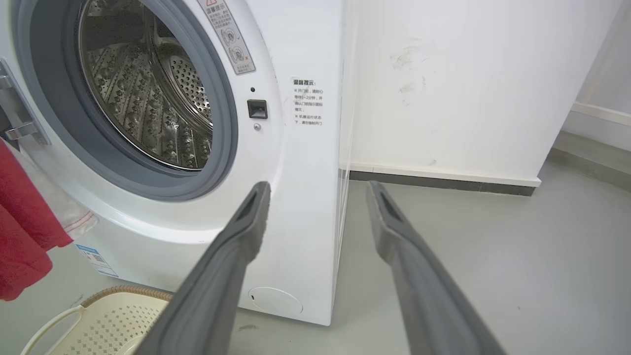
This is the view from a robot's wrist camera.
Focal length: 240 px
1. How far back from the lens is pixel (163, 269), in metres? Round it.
0.52m
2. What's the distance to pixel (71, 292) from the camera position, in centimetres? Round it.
60cm
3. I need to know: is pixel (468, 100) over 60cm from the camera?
Yes
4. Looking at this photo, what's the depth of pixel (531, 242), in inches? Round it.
28in
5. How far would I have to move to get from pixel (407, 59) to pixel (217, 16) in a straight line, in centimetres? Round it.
67cm
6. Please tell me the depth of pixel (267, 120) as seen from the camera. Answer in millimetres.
296mm
